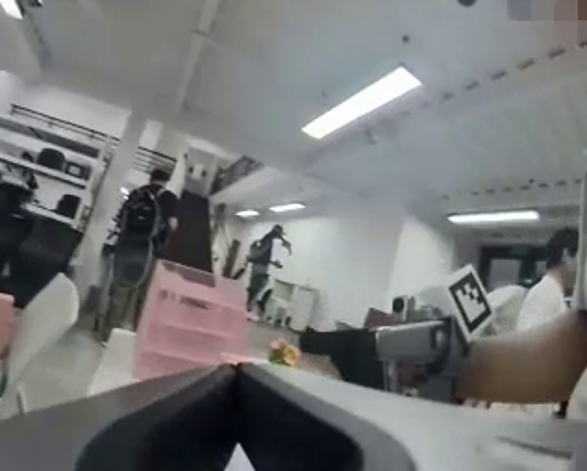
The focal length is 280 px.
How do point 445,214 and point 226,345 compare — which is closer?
point 226,345

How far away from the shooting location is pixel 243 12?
175.2 centimetres

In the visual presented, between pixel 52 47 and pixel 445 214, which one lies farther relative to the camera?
pixel 445 214

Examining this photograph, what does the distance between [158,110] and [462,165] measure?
3.82 metres

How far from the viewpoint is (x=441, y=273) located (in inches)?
170.86

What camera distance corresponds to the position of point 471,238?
15.983ft

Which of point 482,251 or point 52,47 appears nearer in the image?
point 52,47

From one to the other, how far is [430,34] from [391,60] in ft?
1.29

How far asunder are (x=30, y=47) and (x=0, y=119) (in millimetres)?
907

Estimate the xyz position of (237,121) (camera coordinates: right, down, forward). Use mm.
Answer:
(-687, -1507, 3463)

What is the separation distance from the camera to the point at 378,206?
14.008 feet

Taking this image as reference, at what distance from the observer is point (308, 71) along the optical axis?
234.8 centimetres

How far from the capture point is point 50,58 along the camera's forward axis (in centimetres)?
228.1

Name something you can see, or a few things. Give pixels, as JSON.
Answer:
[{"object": "organizer", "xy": [193, 325]}]

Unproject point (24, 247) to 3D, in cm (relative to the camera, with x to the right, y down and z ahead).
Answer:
(-201.5, 10.5, 151.2)

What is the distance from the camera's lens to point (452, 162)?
127.12 inches

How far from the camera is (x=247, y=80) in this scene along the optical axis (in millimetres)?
2610

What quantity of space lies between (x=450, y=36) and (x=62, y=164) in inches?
141.62
